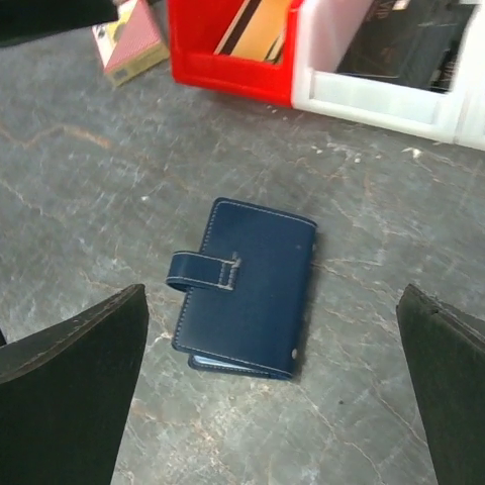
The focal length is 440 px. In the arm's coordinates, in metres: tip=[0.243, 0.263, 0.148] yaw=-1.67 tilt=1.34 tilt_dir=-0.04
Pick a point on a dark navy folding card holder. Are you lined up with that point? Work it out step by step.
Dark navy folding card holder: pixel (241, 278)
Where the gripper would land, going straight down: (332, 363)
Offset right in the image ~ -0.050 m
Offset up in the image ~ 0.050 m
Image right, in the arm's axes = (cos(yaw), sin(yaw)) = (cos(-1.67), sin(-1.67)) = (-0.099, -0.995)
Image up, in the arm's axes = (-sin(yaw), cos(yaw)) = (0.995, -0.099)
Move = offset right * image right + offset up * image up = -0.050 * (-0.099, -0.995) + 0.050 * (0.995, -0.099) = (0.055, 0.045) m
Target = tip + move = (0.243, 0.263) + (0.055, 0.045) = (0.298, 0.308) m
Distance to move = sqrt(0.055**2 + 0.045**2) = 0.071 m
Lined up (within 0.02 m)? 0.071 >= 0.02, so no
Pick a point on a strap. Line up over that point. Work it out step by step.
Strap: pixel (197, 270)
Where the gripper would land, going straight down: (332, 363)
Offset right in the image ~ -0.076 m
Offset up in the image ~ 0.054 m
Image right, in the arm's axes = (cos(yaw), sin(yaw)) = (cos(-1.67), sin(-1.67)) = (-0.099, -0.995)
Image up, in the arm's axes = (-sin(yaw), cos(yaw)) = (0.995, -0.099)
Move = offset right * image right + offset up * image up = -0.076 * (-0.099, -0.995) + 0.054 * (0.995, -0.099) = (0.061, 0.070) m
Target = tip + move = (0.243, 0.263) + (0.061, 0.070) = (0.304, 0.333) m
Distance to move = sqrt(0.061**2 + 0.070**2) = 0.093 m
Already lined up (within 0.02 m)? 0.093 >= 0.02, so no
